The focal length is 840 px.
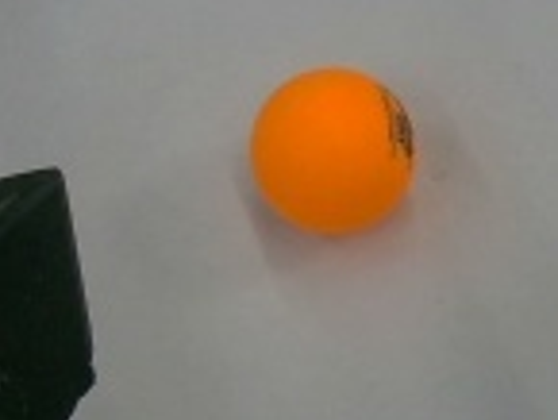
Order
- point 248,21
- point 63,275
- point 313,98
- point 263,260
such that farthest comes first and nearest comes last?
point 248,21 > point 263,260 > point 313,98 > point 63,275

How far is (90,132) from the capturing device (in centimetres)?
24.5

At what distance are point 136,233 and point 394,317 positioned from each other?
0.234 feet

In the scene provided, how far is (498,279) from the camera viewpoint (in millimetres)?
206

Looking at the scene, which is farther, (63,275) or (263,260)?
(263,260)

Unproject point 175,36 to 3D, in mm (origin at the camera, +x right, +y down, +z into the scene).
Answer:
(-29, -51, 256)

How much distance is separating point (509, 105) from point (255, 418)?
0.108 m

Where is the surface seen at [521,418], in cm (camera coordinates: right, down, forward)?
(5.7, 4.9, 19.0)

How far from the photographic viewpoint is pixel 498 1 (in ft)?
0.800

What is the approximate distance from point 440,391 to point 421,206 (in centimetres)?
4.9

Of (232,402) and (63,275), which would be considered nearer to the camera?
(63,275)

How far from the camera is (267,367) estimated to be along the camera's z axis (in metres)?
0.206

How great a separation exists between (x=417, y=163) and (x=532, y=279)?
0.147ft

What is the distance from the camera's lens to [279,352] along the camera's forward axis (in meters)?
0.207

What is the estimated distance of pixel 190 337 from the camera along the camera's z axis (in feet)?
0.700

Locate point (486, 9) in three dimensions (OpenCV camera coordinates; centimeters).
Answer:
(6.2, -6.0, 24.3)

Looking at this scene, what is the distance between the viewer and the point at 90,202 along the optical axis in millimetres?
235

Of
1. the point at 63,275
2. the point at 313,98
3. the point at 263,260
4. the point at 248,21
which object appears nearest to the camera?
the point at 63,275

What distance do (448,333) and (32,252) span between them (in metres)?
0.137

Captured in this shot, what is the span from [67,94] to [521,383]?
150mm

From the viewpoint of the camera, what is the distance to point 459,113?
0.751 feet

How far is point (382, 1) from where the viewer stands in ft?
0.821
